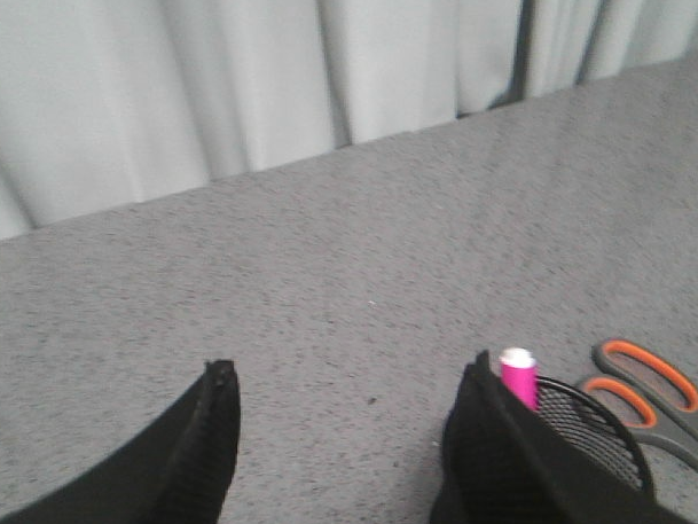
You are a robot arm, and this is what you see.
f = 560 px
Find the depth of the point at (538, 461). Use centimeters. No need to be exact. 8 centimetres
depth from camera for the point at (563, 497)
Use centimeters. No need to be exact. 7 centimetres
How far off is the point at (596, 247) from whoever took this picture? Use centimeters. No need to be exact. 49 centimetres
Measure how far the point at (155, 229) and the point at (57, 206) are from each other. Use centimeters. No need to be exact. 9 centimetres
Can you tell if the point at (47, 433) is more than 18 centimetres away from the camera? yes
Quick one: the point at (155, 229) or the point at (7, 310), which is farther out from the camera? the point at (155, 229)
Looking at this photo, what's the depth of the point at (57, 206)? Use centimeters. No need to be exact. 50 centimetres
